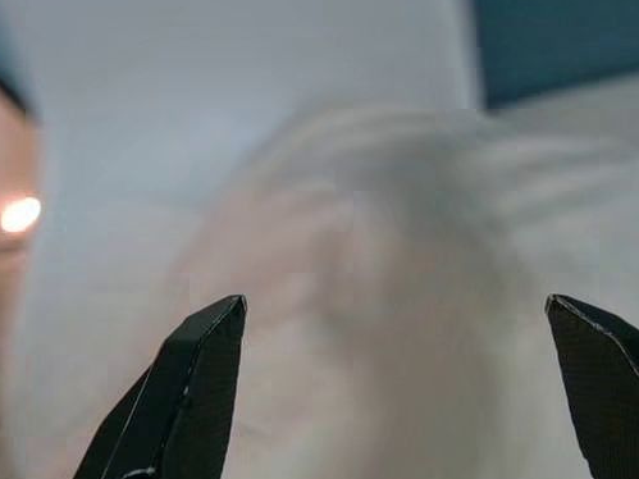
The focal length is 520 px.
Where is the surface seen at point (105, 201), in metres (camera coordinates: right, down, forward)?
(-0.200, -0.035, 0.500)

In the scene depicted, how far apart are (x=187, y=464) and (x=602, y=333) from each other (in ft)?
0.232

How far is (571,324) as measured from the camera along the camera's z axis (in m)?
0.098

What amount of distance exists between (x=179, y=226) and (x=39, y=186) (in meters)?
0.140

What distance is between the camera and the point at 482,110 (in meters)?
0.497

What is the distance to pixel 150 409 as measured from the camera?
0.076 m

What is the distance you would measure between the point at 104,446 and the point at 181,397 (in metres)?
0.011

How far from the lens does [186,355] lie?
3.30 inches

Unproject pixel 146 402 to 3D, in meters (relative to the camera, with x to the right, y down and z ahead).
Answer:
(-0.025, 0.024, 0.077)

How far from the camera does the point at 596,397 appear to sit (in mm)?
87

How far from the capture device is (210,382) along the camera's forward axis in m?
0.087

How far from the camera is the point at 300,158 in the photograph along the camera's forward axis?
446 mm

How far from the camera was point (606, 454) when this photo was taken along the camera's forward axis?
0.082 m

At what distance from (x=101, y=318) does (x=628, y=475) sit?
445mm

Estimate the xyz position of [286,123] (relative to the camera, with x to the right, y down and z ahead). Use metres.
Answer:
(-0.028, -0.097, 0.441)

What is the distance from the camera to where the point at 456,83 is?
47.6 cm
